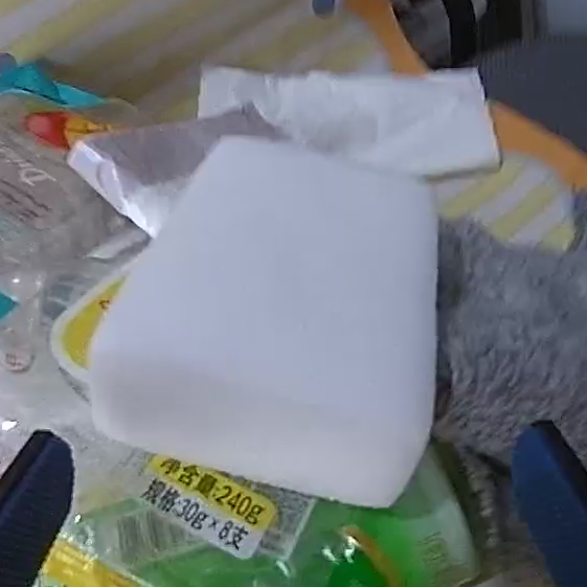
- Suppose wrapping paper unrolled sideways across the frame reached the white tissue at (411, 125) first and the white foam block at (267, 342) second. Which edge, left or right, did it start at?
- Right.
- Once the picture is rotated 180 degrees, which would have the larger top-origin y pixel value, the white tissue or the white foam block at (267, 342)?
- The white tissue.
- Suppose someone rolled the white foam block at (267, 342) directly at the white tissue. Would it head toward the left or right of the photo?
- Right.
- If the camera may only move in a straight line, which of the white foam block at (267, 342) or the white tissue is the shorter trip to bump?
- The white foam block.
